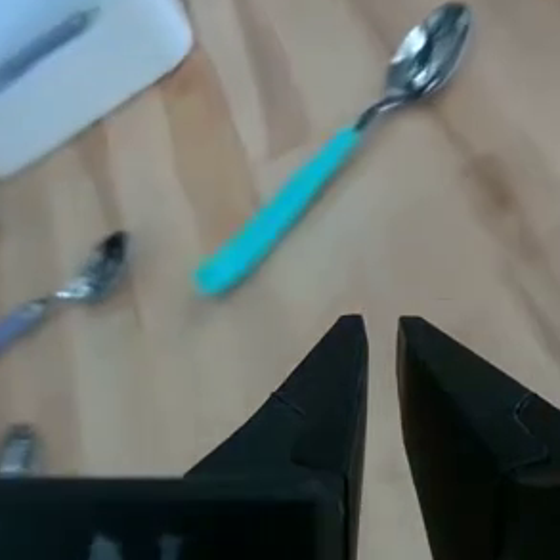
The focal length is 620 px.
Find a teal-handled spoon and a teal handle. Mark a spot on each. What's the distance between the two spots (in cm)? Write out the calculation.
Teal-handled spoon: pixel (432, 48), depth ≈ 31.4 cm
Teal handle: pixel (228, 266), depth ≈ 30.6 cm
Difference across the image ≈ 15.0 cm
Depth difference = 31.4 − 30.6 = 0.8 cm
Straight-line distance = √(difference across the image² + depth difference²) = √(15.0² + 0.8²) = 15.0 cm
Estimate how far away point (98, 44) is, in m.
0.38
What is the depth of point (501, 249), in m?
0.27
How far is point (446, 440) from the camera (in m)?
0.08
